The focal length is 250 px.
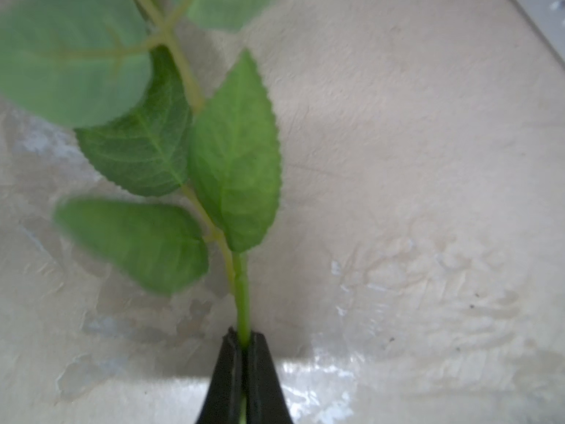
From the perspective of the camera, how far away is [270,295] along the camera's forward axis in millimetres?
91

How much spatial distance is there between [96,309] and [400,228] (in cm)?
11.6

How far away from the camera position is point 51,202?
7.7 centimetres

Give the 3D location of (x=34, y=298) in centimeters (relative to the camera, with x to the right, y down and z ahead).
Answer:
(-9.2, 3.0, 7.9)

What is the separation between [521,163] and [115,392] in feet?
0.557

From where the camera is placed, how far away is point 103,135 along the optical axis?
2.71 inches

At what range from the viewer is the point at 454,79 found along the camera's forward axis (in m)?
0.094

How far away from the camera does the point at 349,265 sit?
9.6 centimetres

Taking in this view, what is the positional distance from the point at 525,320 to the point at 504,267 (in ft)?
0.073

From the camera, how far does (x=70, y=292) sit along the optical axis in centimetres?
8.1

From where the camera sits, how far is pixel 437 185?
9.8 centimetres

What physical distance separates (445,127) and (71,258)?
141 mm

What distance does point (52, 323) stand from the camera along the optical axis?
81 millimetres

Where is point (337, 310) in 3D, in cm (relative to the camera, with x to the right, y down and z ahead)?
(2.0, 3.4, 9.7)

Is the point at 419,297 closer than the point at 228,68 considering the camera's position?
No

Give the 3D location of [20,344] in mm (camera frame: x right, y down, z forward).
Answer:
(-99, 47, 80)

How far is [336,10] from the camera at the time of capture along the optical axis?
8.5 centimetres

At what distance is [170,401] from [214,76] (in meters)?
0.113

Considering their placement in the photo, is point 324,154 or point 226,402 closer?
point 226,402

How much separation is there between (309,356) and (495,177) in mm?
91
